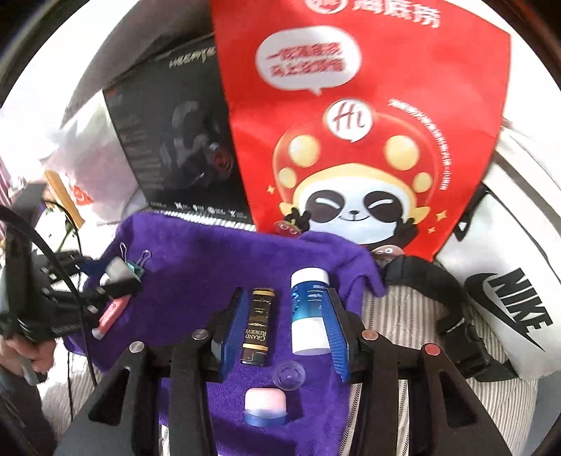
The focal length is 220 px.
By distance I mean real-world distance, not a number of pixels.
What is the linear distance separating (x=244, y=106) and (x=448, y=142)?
6.57 inches

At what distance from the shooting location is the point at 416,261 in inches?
7.92

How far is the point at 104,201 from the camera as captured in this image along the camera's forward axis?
0.27 meters

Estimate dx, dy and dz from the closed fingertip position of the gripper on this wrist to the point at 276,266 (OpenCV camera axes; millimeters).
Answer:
(-10, -7, 99)

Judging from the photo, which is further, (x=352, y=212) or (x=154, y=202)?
(x=154, y=202)

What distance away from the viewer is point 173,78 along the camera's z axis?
0.15m

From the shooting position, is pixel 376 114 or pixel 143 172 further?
pixel 143 172

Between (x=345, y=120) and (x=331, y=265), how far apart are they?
133 mm

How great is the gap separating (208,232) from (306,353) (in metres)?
0.17

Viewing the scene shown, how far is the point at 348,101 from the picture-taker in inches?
5.07

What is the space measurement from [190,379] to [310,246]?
17.3 cm

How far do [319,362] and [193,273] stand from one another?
0.562ft

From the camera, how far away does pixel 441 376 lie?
49 millimetres

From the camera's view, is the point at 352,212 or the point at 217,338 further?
the point at 352,212

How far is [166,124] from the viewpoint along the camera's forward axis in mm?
194

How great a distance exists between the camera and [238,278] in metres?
0.23

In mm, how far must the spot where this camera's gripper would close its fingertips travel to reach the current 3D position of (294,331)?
49

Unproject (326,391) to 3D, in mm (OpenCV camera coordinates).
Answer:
(34, 129, 146)

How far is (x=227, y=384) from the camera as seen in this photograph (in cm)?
15.8

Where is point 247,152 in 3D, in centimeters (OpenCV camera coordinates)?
(-3.5, -7.9, 18.6)

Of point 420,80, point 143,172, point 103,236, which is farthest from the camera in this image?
point 103,236

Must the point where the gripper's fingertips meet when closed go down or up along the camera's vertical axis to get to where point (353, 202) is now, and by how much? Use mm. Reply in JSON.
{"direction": "up", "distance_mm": 69}

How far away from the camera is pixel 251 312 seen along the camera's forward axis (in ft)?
0.64

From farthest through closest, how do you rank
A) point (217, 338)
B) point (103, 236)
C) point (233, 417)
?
point (103, 236) → point (233, 417) → point (217, 338)

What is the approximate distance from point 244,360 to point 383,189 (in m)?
0.19

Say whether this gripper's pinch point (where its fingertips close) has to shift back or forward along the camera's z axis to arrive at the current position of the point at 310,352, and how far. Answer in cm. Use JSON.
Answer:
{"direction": "forward", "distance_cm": 3.1}

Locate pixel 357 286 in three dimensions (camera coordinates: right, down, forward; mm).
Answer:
(64, 43, 182)
